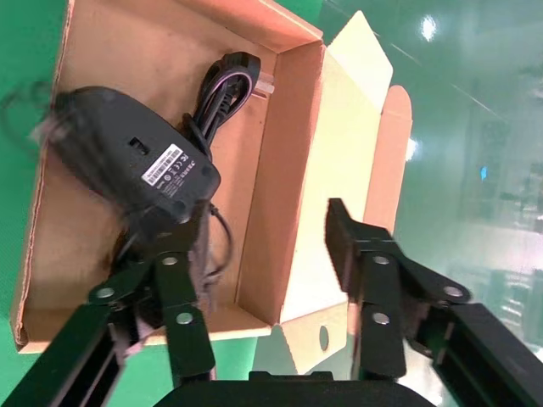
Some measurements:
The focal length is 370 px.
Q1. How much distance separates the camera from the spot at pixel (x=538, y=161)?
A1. around 0.818 meters

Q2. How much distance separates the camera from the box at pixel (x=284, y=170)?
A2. around 0.294 meters

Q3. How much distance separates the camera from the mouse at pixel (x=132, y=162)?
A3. around 0.201 meters

